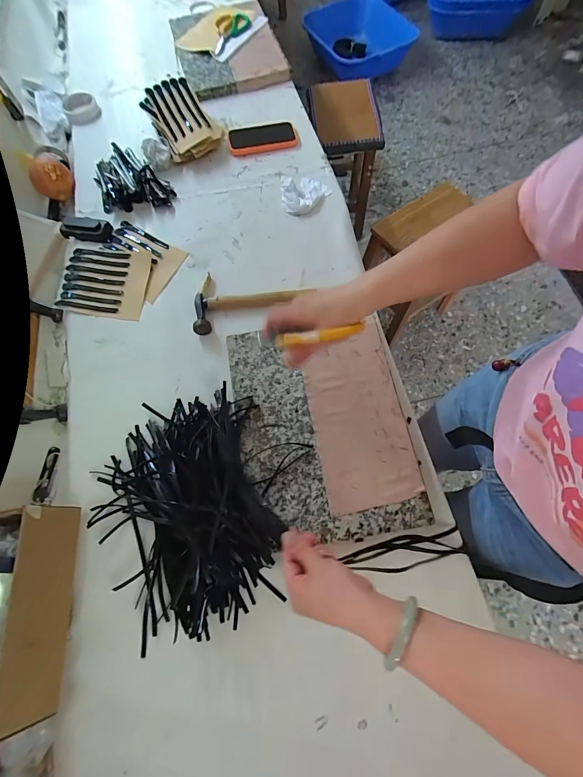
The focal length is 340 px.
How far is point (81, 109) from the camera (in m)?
0.90
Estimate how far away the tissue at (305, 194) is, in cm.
77.9
